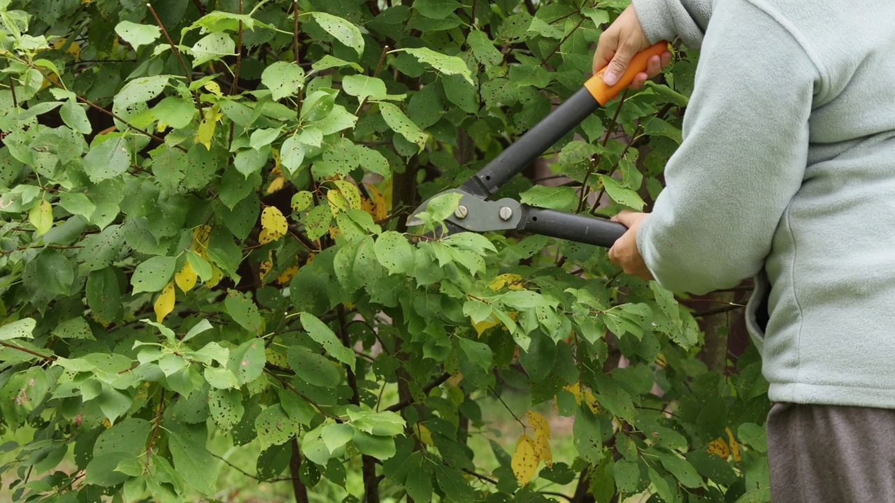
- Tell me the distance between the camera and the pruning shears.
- about 1.93 metres
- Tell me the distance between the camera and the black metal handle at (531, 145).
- about 1.92 metres
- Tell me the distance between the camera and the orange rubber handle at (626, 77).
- about 1.88 metres
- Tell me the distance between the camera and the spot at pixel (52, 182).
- about 1.78 metres
